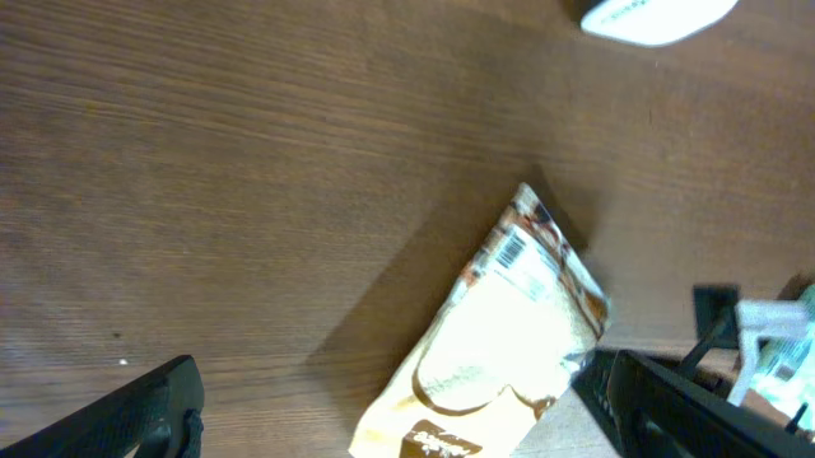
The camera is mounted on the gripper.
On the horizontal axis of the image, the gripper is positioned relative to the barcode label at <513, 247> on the left.
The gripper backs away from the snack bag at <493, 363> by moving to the left.
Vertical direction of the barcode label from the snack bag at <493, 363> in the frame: up
